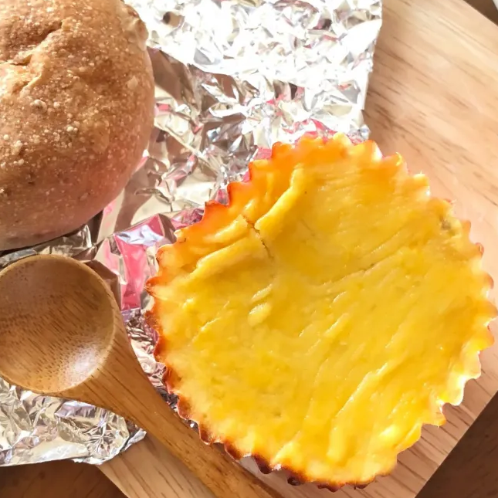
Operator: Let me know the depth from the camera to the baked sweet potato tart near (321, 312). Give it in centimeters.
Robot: 29.7 cm
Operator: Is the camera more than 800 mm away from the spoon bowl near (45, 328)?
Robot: no
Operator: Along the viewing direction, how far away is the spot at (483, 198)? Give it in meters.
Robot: 0.331 m
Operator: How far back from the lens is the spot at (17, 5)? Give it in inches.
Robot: 11.4 in
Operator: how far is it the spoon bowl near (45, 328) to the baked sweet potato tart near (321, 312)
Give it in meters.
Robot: 0.078 m
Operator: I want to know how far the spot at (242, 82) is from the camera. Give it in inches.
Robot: 13.1 in
